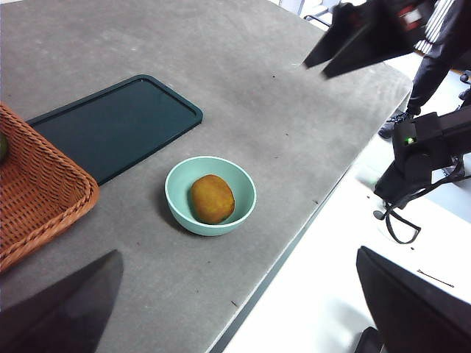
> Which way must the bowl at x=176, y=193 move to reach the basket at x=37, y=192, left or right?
left
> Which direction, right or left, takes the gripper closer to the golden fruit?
left
